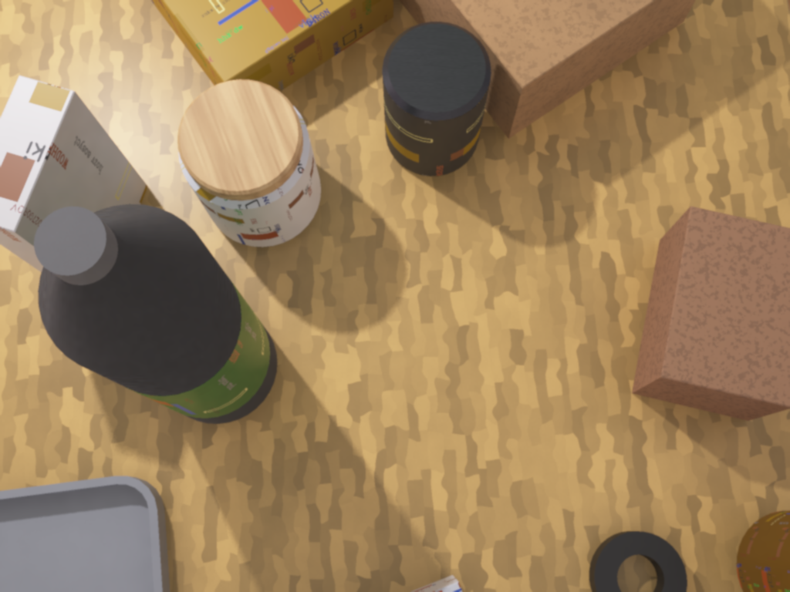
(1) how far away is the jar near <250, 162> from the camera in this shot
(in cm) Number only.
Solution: 59.8
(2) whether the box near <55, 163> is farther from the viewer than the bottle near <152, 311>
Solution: yep
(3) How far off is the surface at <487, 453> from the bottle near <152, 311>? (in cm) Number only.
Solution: 31.9
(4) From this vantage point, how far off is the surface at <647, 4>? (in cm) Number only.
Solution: 65.0
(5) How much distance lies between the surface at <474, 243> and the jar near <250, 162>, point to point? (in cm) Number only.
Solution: 19.2
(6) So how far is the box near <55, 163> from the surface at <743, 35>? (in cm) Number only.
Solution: 53.9
